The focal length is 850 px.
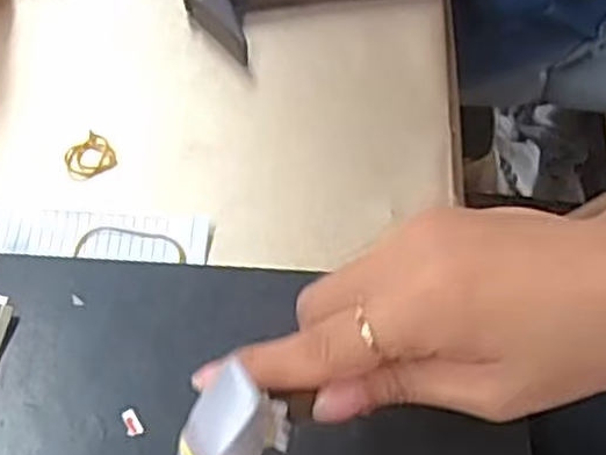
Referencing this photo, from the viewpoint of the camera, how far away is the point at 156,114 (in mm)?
466

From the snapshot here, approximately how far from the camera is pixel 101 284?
39.1 cm

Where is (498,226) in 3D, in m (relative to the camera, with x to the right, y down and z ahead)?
(0.064, -0.001, 0.299)

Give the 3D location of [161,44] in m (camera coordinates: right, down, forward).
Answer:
(-0.084, -0.110, 0.497)

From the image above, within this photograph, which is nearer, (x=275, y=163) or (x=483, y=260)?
(x=483, y=260)

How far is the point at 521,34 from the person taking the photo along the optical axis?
699 millimetres

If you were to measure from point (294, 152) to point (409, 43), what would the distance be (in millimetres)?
109

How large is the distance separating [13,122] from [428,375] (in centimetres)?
29.2

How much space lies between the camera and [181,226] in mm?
431

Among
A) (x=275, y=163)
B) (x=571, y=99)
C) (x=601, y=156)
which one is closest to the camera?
(x=275, y=163)

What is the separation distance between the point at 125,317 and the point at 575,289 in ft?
0.638

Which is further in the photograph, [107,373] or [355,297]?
[107,373]

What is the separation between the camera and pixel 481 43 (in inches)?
27.53

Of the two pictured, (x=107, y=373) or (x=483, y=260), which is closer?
(x=483, y=260)

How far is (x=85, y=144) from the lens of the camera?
457mm

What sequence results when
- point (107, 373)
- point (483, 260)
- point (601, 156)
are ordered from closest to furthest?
1. point (483, 260)
2. point (107, 373)
3. point (601, 156)

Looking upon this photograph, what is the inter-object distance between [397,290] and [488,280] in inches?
1.09

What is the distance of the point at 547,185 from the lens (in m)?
1.114

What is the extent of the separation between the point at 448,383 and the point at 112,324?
0.163m

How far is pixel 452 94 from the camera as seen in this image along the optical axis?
1.627ft

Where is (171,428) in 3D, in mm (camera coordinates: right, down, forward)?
(-56, 84, 360)

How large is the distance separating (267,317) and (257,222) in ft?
0.208

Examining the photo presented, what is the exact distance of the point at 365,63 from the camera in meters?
0.502
